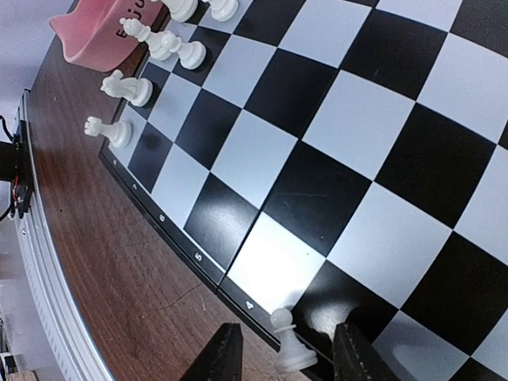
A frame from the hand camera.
Determine the left-right offset of the pink bowl at (96, 43) from the fingertips. Use millimetres. Use signs: + is left. +148
Do you know how far the fingertips are from the board at (351, 166) (millimetres)? 64
Fingertips to the white pawn at (294, 357), what's the distance (millimetres)? 8
How far ahead, along the approach direction, is the pink bowl at (96, 43) from the gripper fingers (millimetres)? 146
Work out whether, in its camera frame, the gripper shifts up or down to point straight at the pink bowl at (96, 43). up
